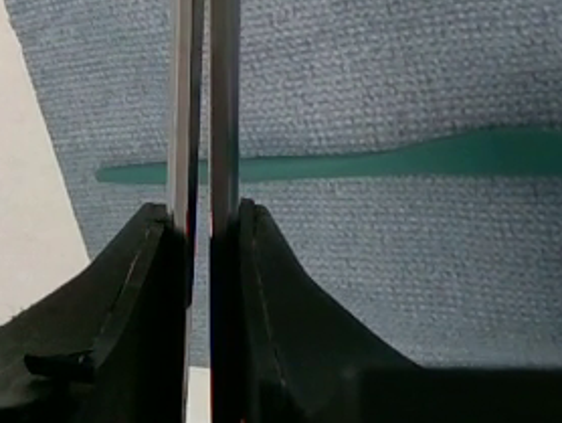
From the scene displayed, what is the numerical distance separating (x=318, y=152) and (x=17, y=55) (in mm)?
133

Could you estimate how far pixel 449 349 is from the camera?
265mm

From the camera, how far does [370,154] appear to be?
0.241m

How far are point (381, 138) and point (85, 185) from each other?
0.434ft

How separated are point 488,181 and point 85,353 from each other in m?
0.168

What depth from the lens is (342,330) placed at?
89mm

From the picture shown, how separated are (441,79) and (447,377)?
0.641 feet

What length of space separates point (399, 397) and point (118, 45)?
0.252 m

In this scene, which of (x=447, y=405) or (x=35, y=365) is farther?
(x=35, y=365)

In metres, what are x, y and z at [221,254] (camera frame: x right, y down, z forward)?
(-0.010, 0.007, 0.131)

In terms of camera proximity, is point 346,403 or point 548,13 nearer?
point 346,403

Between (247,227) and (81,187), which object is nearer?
(247,227)

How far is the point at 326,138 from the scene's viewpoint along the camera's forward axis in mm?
247

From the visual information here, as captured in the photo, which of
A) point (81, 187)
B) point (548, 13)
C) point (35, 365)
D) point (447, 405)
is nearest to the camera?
point (447, 405)

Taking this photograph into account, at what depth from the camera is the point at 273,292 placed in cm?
10.1

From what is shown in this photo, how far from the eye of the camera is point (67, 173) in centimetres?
31.5

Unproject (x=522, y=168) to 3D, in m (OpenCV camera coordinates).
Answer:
(0.066, -0.012, 0.221)

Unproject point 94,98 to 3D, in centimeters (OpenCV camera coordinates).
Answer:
(-7.0, -4.2, 28.9)

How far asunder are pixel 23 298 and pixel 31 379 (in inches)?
12.63

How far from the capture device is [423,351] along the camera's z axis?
271 millimetres

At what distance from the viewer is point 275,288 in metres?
0.102

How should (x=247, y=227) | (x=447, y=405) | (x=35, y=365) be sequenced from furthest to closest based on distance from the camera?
(x=247, y=227), (x=35, y=365), (x=447, y=405)

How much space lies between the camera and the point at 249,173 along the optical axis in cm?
26.6
